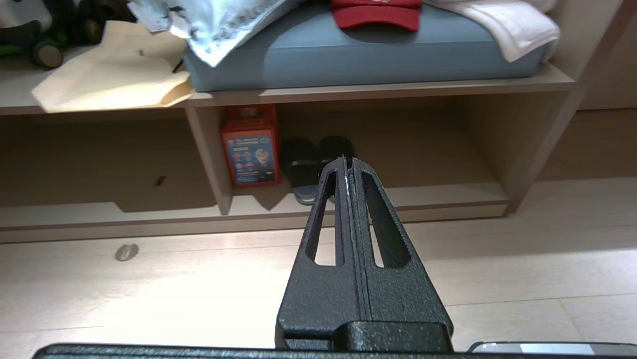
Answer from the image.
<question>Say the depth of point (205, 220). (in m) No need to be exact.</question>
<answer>0.90 meters</answer>
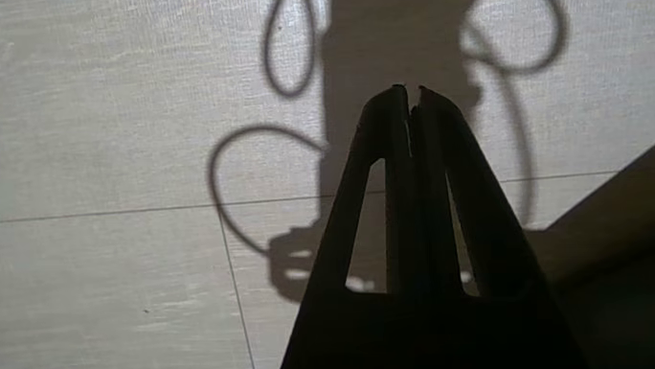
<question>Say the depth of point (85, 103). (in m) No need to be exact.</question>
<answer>0.47 meters</answer>
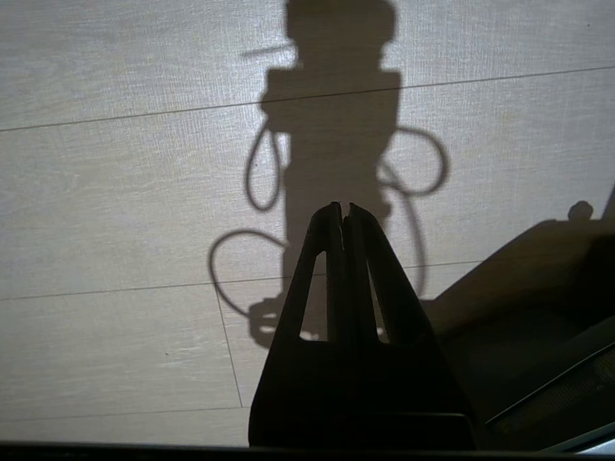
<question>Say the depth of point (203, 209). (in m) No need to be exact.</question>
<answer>0.46 meters</answer>
